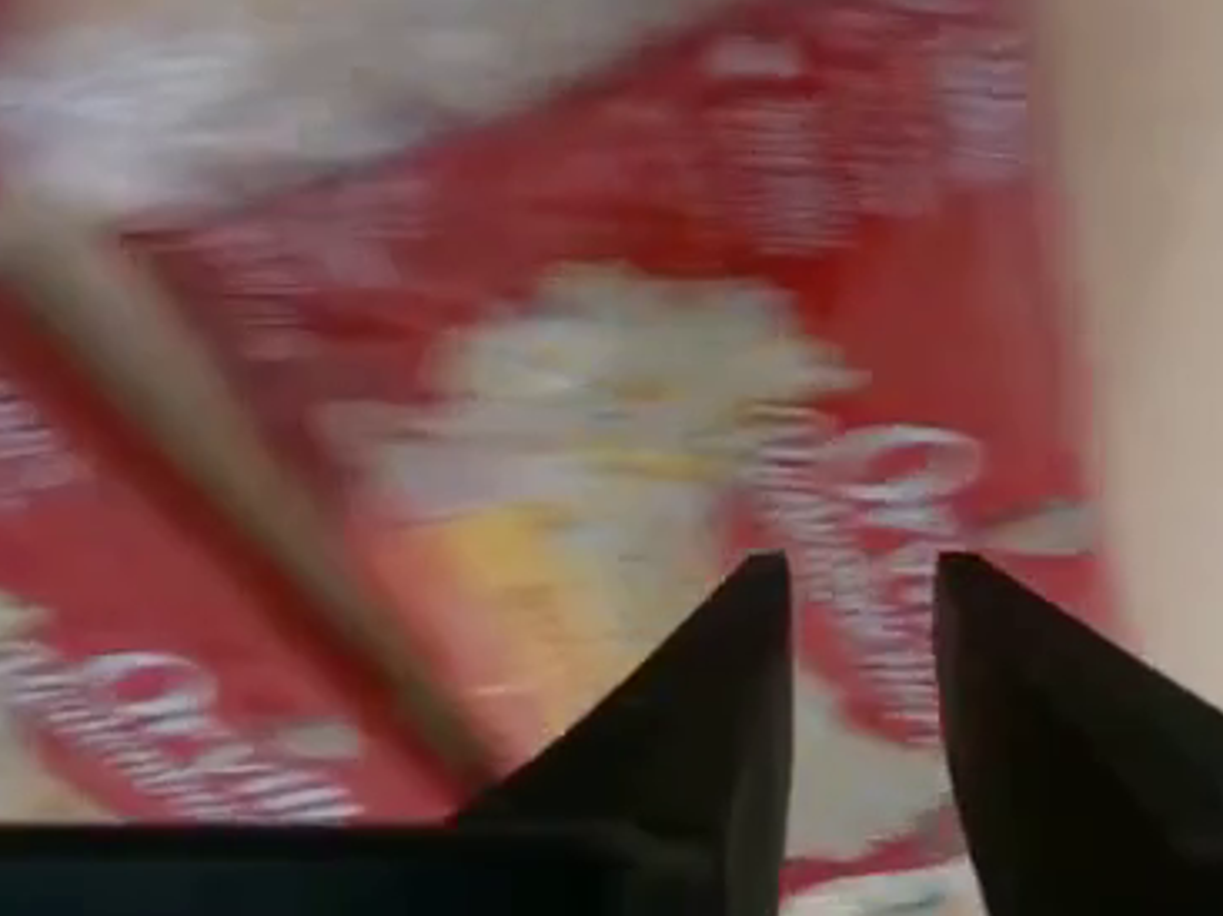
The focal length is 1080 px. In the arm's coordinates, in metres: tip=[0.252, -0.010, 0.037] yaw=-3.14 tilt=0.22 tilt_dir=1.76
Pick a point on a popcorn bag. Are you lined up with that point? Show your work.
Popcorn bag: at (11, 646)
Going straight down, the gripper lands at: (841, 402)
Offset right in the image ≈ -0.120 m
Offset up in the image ≈ -0.040 m
Image right, in the arm's axes = (cos(yaw), sin(yaw)) = (cos(-3.14), sin(-3.14)) = (-1.000, -0.002)
Image up, in the arm's axes = (-sin(yaw), cos(yaw)) = (0.002, -1.000)
Move = offset right × image right + offset up × image up = -0.120 × (-1.000, -0.002) + (-0.040) × (0.002, -1.000) = (0.120, 0.040) m
Target = tip + move = (0.252, -0.010) + (0.120, 0.040) = (0.372, 0.030) m
Length of the move = √(0.120² + 0.040²) = 0.126 m
Lined up (within 0.02 m)? 0.126 ≥ 0.02, so no
